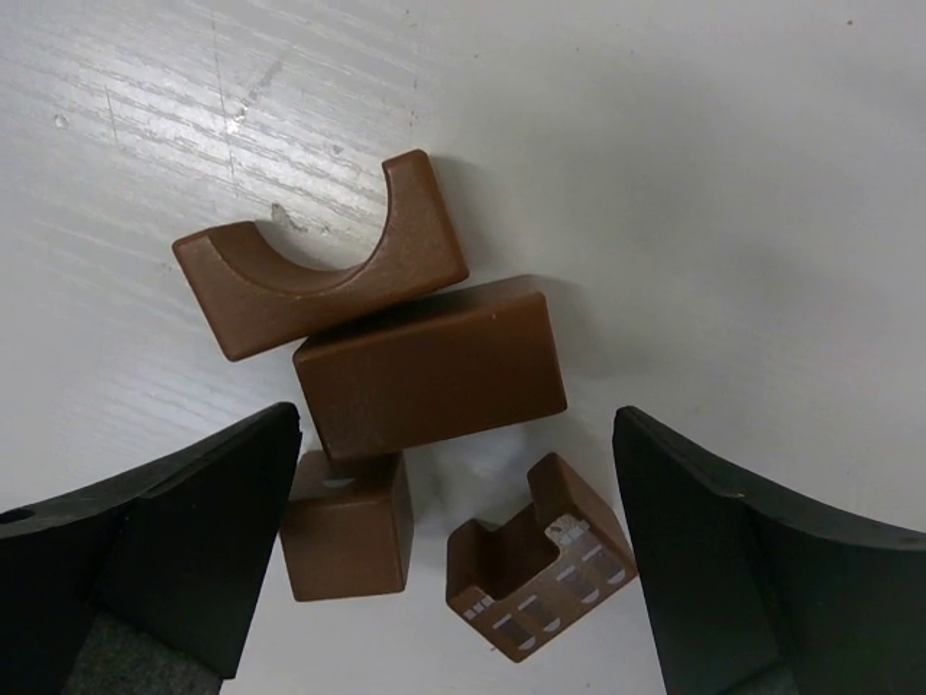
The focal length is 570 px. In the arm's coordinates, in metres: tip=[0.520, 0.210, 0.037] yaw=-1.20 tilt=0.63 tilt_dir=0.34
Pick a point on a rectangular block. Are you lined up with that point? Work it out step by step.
Rectangular block: at (431, 369)
Going straight down, the gripper lands at: (453, 416)
Offset right in the picture ≈ -0.004 m
Offset up in the picture ≈ 0.017 m
Picture right, in the arm's axes = (cos(yaw), sin(yaw)) = (cos(-1.20), sin(-1.20)) = (0.362, -0.932)
Picture up, in the arm's axes = (-sin(yaw), cos(yaw)) = (0.932, 0.362)
Move = offset right * picture right + offset up * picture up = -0.004 * (0.362, -0.932) + 0.017 * (0.932, 0.362) = (0.014, 0.010) m
New position = tip + move = (0.520, 0.210) + (0.014, 0.010) = (0.534, 0.220) m
Distance to move = sqrt(0.014^2 + 0.010^2) = 0.017 m
Lined up (within 0.02 m)? 0.017 < 0.02, so yes
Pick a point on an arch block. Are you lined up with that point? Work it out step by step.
Arch block: at (334, 301)
Going straight down, the gripper lands at: (453, 416)
Offset right in the picture ≈ -0.026 m
Offset up in the picture ≈ 0.033 m
Picture right, in the arm's axes = (cos(yaw), sin(yaw)) = (cos(-1.20), sin(-1.20)) = (0.362, -0.932)
Picture up, in the arm's axes = (-sin(yaw), cos(yaw)) = (0.932, 0.362)
Move = offset right * picture right + offset up * picture up = -0.026 * (0.362, -0.932) + 0.033 * (0.932, 0.362) = (0.021, 0.036) m
New position = tip + move = (0.520, 0.210) + (0.021, 0.036) = (0.541, 0.246) m
Distance to move = sqrt(0.021^2 + 0.036^2) = 0.042 m
Lined up (within 0.02 m)? 0.042 >= 0.02, so no
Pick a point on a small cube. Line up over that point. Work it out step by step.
Small cube: at (347, 524)
Going straight down, the gripper lands at: (453, 416)
Offset right in the picture ≈ -0.025 m
Offset up in the picture ≈ -0.023 m
Picture right, in the arm's axes = (cos(yaw), sin(yaw)) = (cos(-1.20), sin(-1.20)) = (0.362, -0.932)
Picture up, in the arm's axes = (-sin(yaw), cos(yaw)) = (0.932, 0.362)
Move = offset right * picture right + offset up * picture up = -0.025 * (0.362, -0.932) + (-0.023) * (0.932, 0.362) = (-0.030, 0.015) m
New position = tip + move = (0.520, 0.210) + (-0.030, 0.015) = (0.490, 0.225) m
Distance to move = sqrt((-0.030)^2 + 0.015^2) = 0.034 m
Lined up to begin with (within 0.02 m)? 0.034 >= 0.02, so no
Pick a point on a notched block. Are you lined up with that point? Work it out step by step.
Notched block: at (540, 575)
Going straight down, the gripper lands at: (453, 416)
Offset right in the picture ≈ 0.023 m
Offset up in the picture ≈ -0.040 m
Picture right, in the arm's axes = (cos(yaw), sin(yaw)) = (cos(-1.20), sin(-1.20)) = (0.362, -0.932)
Picture up, in the arm's axes = (-sin(yaw), cos(yaw)) = (0.932, 0.362)
Move = offset right * picture right + offset up * picture up = 0.023 * (0.362, -0.932) + (-0.040) * (0.932, 0.362) = (-0.029, -0.036) m
New position = tip + move = (0.520, 0.210) + (-0.029, -0.036) = (0.491, 0.174) m
Distance to move = sqrt((-0.029)^2 + (-0.036)^2) = 0.046 m
Lined up (within 0.02 m)? 0.046 >= 0.02, so no
